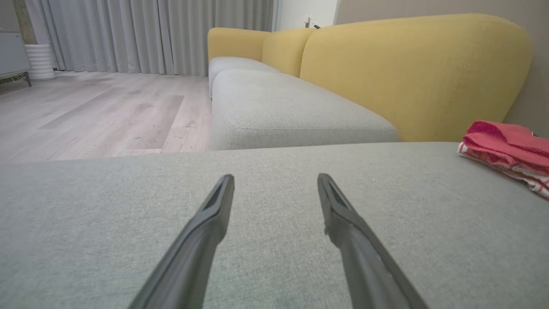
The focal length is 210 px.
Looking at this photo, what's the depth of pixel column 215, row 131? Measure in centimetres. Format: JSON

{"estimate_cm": 63.7}

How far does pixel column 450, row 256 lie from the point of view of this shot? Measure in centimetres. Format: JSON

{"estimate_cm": 15.6}

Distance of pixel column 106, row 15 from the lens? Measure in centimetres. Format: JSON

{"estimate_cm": 253.5}

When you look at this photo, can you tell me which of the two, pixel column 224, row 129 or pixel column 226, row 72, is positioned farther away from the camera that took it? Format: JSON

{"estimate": "pixel column 226, row 72"}

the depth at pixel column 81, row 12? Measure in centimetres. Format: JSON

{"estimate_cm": 243.2}

